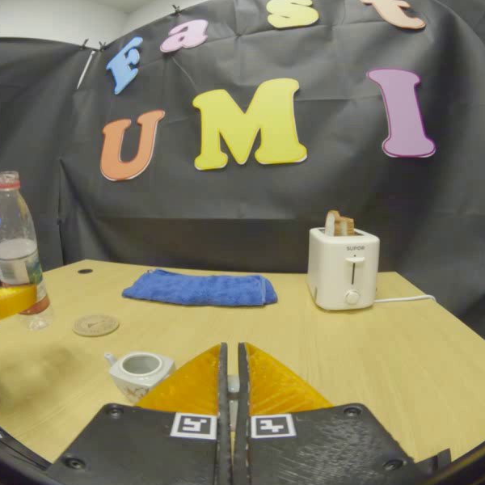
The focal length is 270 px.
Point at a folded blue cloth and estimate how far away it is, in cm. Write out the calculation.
Location: (199, 290)
Edge pixels: (131, 284), (277, 294)
Span in pixels = √((277 − 131)² + (294 − 284)²) = 146 px
Real span ≈ 36.3 cm
Depth = focal length × real span / span in pixels = 270 × 36.3 / 146 = 67.1 cm
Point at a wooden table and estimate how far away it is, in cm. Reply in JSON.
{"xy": [404, 371], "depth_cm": 26.8}
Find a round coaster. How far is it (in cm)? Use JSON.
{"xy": [95, 325], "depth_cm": 44.5}
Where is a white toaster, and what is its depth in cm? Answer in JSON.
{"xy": [344, 267], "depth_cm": 48.2}
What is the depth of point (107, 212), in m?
1.07
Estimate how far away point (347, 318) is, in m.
0.47
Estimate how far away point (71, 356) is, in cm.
32.8
